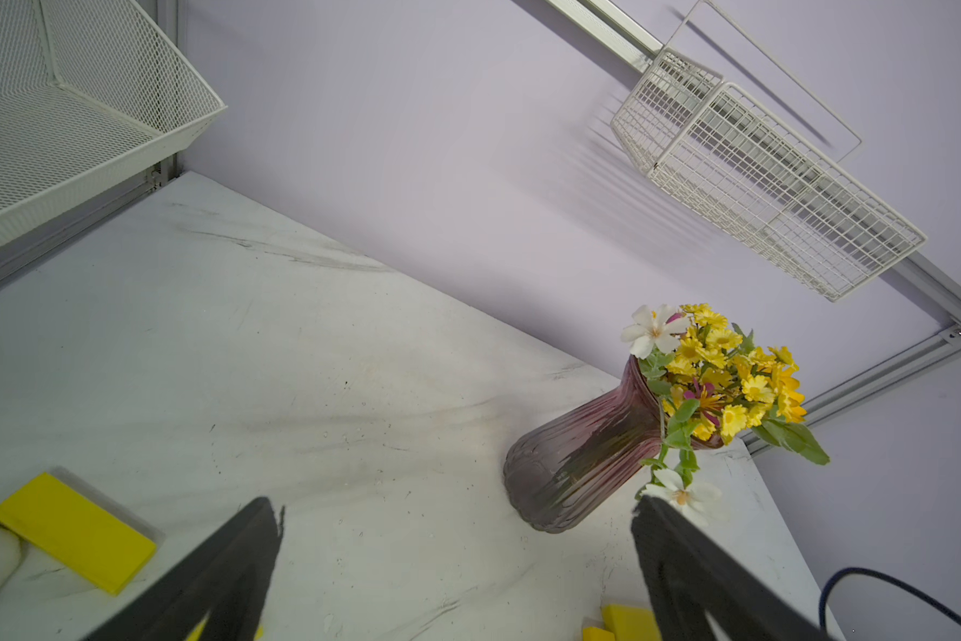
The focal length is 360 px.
- Based on this wrist cam shot, is the yellow block at pixel 46,513 left of where the TCP is now? (yes/no)
- Yes
- From the fingertips, how far forward (along the gripper axis) is the yellow block at pixel 46,513? I need it in inches. A rough figure will do. Spell it out.
- Four inches
